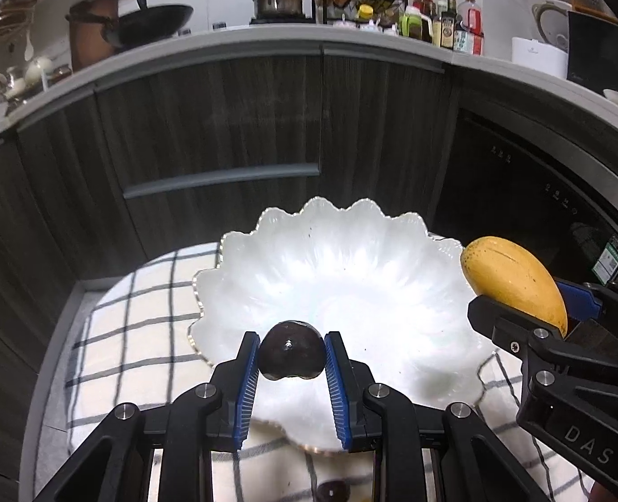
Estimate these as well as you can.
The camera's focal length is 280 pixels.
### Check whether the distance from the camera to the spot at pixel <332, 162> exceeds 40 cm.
Yes.

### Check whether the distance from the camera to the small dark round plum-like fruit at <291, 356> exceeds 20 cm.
No.

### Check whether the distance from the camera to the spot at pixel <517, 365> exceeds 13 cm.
Yes.

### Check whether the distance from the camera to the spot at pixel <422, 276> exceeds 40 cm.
No.

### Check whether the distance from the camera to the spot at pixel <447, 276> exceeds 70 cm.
No.

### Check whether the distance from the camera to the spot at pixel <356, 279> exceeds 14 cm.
Yes.

